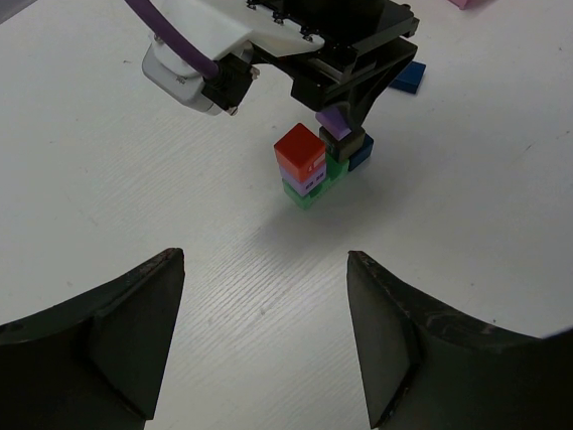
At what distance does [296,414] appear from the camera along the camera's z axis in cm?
32.9

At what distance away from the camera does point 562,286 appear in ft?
1.132

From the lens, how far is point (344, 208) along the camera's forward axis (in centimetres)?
38.1

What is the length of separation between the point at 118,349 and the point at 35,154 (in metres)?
0.425

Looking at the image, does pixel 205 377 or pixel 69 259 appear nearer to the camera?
pixel 205 377

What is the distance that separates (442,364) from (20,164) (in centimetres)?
49.0

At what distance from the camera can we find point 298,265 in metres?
0.368

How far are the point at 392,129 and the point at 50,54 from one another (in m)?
0.416

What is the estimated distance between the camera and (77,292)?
376mm

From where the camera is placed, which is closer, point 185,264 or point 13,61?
point 185,264

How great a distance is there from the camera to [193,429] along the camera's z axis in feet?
1.086

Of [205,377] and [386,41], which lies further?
[205,377]

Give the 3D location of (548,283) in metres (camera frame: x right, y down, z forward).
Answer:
(0.228, 0.060, 0.347)

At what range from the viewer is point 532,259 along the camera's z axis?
13.93 inches

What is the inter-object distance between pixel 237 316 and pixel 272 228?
89 millimetres

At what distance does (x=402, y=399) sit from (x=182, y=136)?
0.383 m

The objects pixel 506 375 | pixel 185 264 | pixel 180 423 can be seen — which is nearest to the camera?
pixel 506 375

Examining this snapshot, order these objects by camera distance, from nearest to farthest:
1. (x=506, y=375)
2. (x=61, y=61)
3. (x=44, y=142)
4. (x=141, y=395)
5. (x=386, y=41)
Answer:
1. (x=506, y=375)
2. (x=141, y=395)
3. (x=386, y=41)
4. (x=44, y=142)
5. (x=61, y=61)

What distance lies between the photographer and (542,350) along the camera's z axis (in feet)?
0.137

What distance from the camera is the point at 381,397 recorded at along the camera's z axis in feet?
0.327

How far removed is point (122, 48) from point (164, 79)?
34.1 cm

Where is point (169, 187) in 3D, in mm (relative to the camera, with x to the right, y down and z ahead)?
(-120, -28, 402)

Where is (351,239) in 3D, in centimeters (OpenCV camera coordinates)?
(6.1, 2.3, 37.2)
